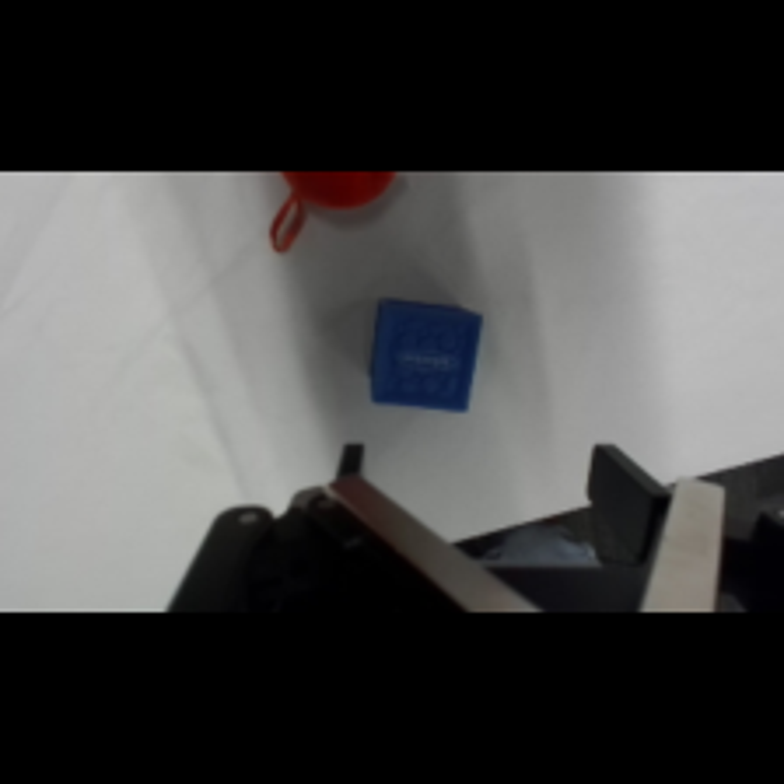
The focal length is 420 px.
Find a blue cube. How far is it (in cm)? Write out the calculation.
Pixel: (425, 355)
Edge pixels: (374, 350), (475, 361)
Span in pixels = sqrt((475 - 374)^2 + (361 - 350)^2) = 102 px
Real span ≈ 5.5 cm
Distance from the camera = focal length * real span / span in pixels = 420 * 5.5 / 102 = 22.6 cm
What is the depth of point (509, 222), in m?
0.260
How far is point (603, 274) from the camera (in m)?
0.271
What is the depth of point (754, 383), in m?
0.296
